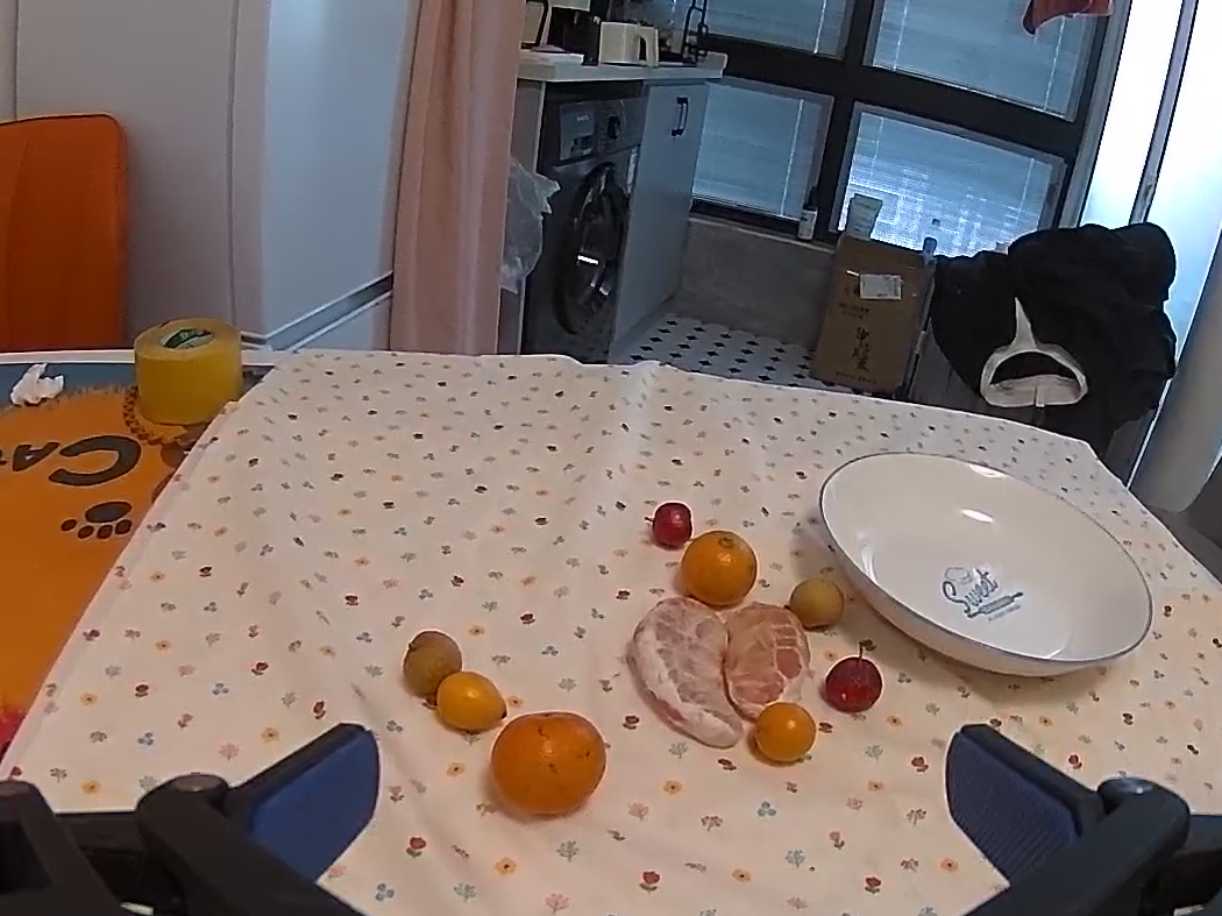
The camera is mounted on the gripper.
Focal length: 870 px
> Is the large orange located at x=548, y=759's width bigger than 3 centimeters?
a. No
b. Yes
b
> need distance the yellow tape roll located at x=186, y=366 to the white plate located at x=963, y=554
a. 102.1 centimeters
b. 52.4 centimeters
b
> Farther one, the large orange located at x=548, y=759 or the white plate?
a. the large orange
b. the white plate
b
